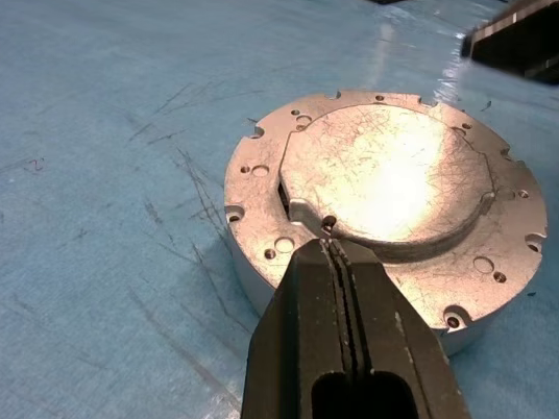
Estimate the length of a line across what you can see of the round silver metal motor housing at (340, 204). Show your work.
Real span ≈ 9.2 cm
Opposite edges: (226, 180), (542, 248)
Span in the image = √((542 − 226)² + (248 − 180)²) = 323 px
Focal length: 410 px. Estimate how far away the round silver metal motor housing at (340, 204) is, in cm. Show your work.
Depth = focal length × real span ÷ span in the image = 410 × 9.2 ÷ 323 = 11.7 cm
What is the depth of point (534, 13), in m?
0.087
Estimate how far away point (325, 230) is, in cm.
11.0
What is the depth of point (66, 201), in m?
0.154
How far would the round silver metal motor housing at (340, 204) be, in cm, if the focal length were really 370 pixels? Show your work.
Depth = focal length × real span ÷ span in the image = 370 × 9.2 ÷ 323 = 10.5 cm
